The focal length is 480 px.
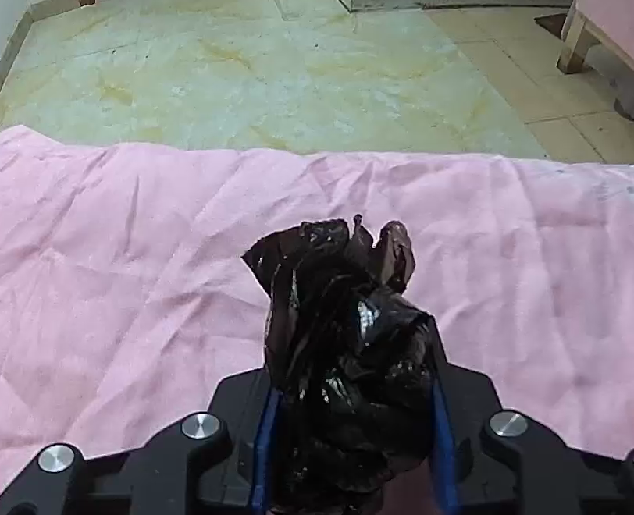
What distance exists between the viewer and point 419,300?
0.148m

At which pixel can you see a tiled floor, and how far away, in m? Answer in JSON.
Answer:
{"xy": [234, 61], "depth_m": 1.559}

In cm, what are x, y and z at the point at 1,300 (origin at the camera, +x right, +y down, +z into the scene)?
(-11.3, 1.7, 14.4)

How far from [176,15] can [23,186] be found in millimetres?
1948

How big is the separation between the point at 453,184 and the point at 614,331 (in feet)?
0.267

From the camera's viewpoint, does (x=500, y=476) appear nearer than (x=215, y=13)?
Yes

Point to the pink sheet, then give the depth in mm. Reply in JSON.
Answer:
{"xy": [39, 311], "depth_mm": 143}

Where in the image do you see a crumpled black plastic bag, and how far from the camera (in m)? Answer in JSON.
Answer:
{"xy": [341, 374], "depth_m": 0.093}

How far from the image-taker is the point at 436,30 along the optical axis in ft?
5.569

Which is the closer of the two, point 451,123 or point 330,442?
point 330,442

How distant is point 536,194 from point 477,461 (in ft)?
0.427

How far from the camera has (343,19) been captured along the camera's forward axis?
174.1cm

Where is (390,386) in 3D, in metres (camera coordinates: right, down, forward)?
(0.014, 0.026, 0.092)

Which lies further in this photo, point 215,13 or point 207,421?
point 215,13

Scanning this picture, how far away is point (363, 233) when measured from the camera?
0.112 m

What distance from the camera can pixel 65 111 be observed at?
1.420m

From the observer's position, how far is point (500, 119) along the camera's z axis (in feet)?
4.537

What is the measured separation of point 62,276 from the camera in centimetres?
15.1

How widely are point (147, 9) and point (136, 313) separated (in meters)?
2.140

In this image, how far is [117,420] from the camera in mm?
124
